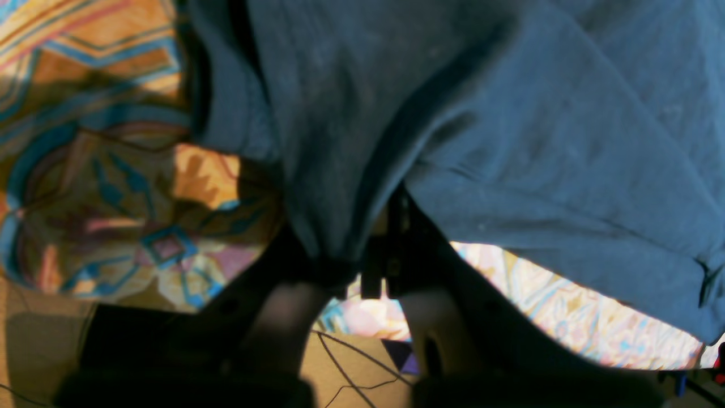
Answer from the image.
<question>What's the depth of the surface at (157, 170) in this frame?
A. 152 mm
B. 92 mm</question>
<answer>B</answer>
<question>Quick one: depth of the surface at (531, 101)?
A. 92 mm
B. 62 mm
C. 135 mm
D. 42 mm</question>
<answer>C</answer>
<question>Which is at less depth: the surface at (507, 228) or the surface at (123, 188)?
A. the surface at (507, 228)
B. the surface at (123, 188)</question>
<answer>B</answer>
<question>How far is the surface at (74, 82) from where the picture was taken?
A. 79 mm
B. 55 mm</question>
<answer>A</answer>
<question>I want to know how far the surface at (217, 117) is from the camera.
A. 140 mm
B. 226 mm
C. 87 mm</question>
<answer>C</answer>
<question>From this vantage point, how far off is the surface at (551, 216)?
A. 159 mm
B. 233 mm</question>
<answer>A</answer>
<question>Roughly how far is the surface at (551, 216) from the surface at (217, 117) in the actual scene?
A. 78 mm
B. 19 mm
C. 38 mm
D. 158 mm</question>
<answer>D</answer>
